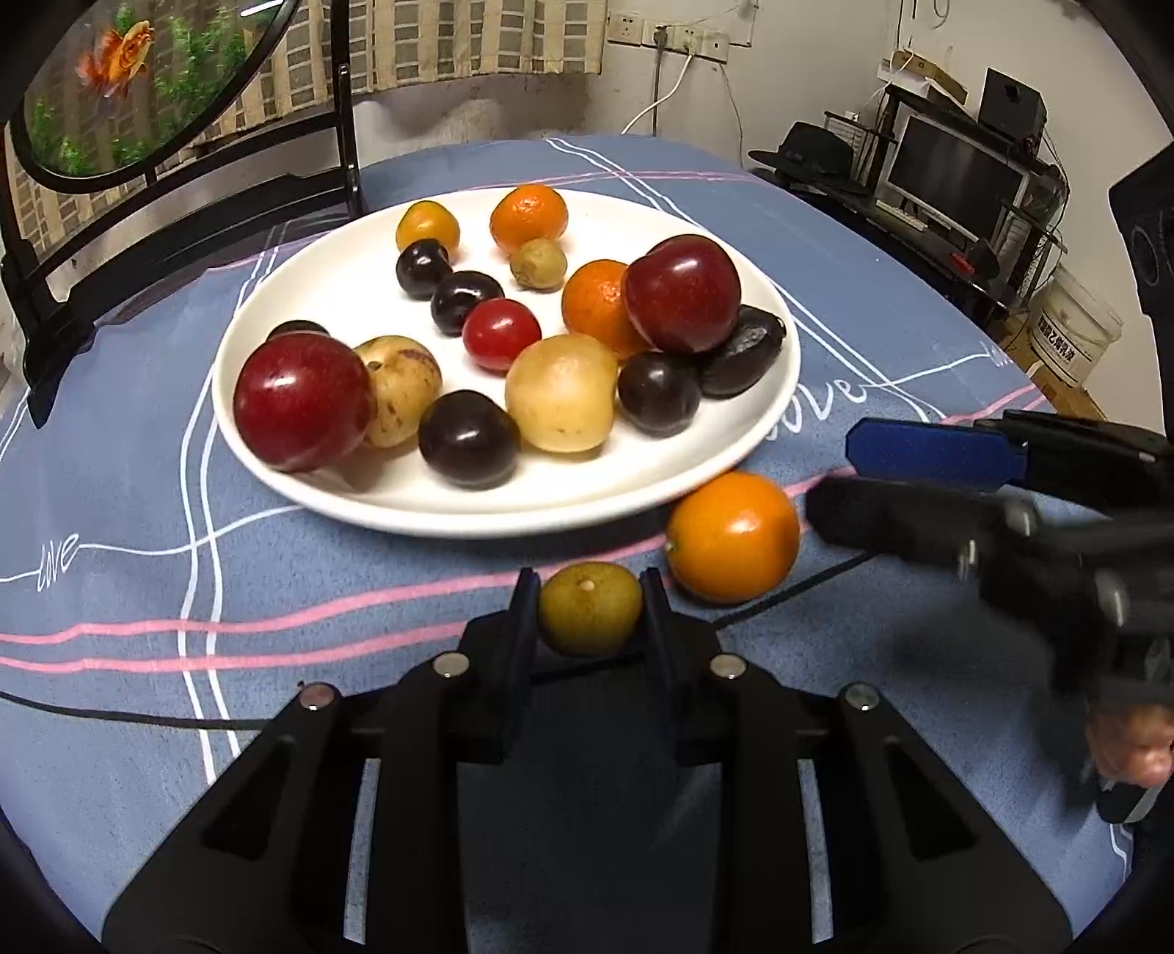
If the picture were mirrored vertically, on which side of the dark plum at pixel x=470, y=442 would the orange fruit at pixel x=731, y=544 show up, right or left?
Answer: Right.
If the orange fruit at pixel x=731, y=544 and the dark plum are sorted by x with reverse=True, which ends up last, the orange fruit at pixel x=731, y=544 or the dark plum?
Answer: The dark plum.
Would taping a card over the right half of the image leave the white plate at pixel x=340, y=282 mostly uncovered?
Answer: Yes.
